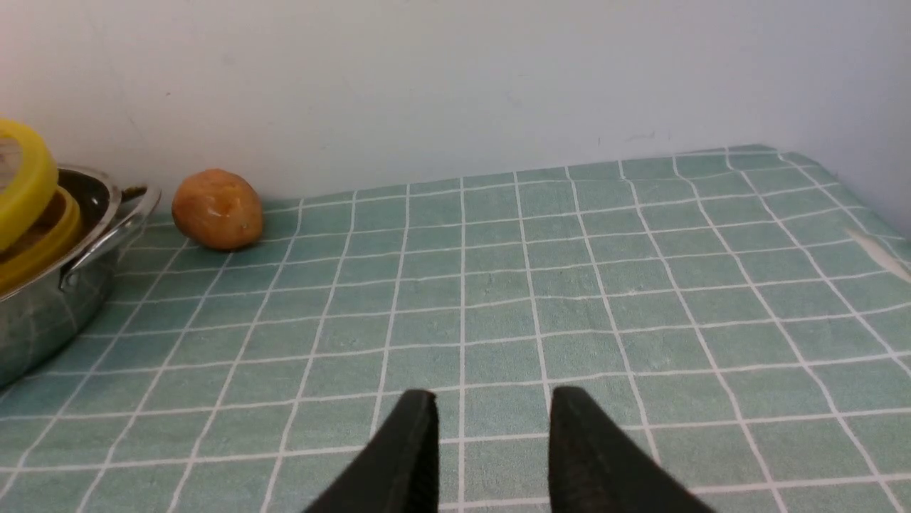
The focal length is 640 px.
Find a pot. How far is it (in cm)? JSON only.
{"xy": [52, 305], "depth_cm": 40.0}
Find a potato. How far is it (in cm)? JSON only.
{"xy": [216, 207], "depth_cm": 49.7}
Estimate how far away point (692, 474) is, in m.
0.293
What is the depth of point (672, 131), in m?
0.564
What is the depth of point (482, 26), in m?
0.510
